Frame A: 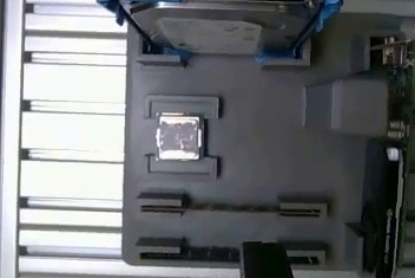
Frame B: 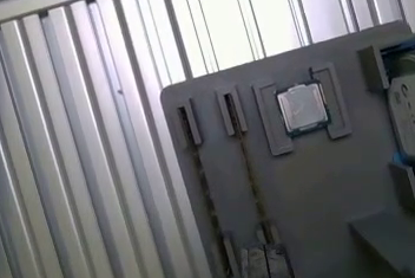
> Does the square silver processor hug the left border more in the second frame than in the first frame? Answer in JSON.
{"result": "no"}
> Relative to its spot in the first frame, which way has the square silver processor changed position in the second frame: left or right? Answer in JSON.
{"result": "right"}
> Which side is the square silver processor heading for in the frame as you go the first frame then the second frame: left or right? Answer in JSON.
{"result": "right"}
